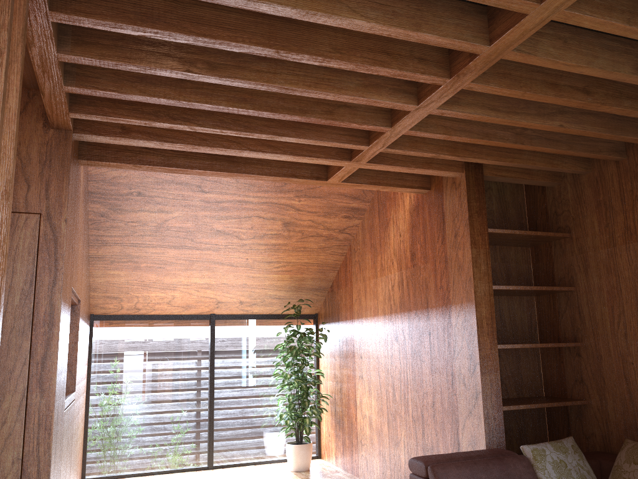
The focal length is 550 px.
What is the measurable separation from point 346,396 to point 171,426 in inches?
70.8

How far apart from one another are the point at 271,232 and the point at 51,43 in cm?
317

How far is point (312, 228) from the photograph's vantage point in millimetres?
5172

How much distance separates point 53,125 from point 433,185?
2507 millimetres

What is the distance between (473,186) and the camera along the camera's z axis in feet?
12.1

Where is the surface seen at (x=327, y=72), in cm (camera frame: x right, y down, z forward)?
(0, -77, 251)

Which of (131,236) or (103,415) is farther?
(103,415)

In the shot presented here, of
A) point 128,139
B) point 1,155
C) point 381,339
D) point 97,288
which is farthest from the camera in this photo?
point 97,288

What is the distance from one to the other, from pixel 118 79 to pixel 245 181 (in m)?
2.14

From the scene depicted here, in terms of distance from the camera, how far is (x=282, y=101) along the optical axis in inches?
107

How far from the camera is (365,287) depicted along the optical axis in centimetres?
509

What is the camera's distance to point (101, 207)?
445 centimetres

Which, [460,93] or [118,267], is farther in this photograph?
[118,267]

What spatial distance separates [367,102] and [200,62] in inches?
30.7

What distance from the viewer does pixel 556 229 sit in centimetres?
402

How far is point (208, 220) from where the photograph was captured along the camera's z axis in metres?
4.81

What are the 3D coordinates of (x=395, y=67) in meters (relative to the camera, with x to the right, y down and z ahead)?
(0.28, -0.73, 2.30)

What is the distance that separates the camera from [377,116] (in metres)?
2.89

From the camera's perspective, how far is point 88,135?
2892 millimetres

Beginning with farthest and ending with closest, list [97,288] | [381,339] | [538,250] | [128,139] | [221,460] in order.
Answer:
1. [221,460]
2. [97,288]
3. [381,339]
4. [538,250]
5. [128,139]

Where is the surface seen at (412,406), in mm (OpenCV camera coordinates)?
(639, 1243, 4200)

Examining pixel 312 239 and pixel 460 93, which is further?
pixel 312 239

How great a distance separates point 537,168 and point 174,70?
8.03ft
